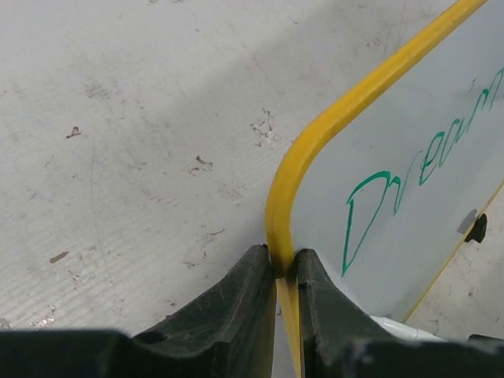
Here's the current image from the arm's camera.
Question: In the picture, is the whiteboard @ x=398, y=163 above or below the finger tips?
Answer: above

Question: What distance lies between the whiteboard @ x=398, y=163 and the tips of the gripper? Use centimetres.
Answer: 6.4cm

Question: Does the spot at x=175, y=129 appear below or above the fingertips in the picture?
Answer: above

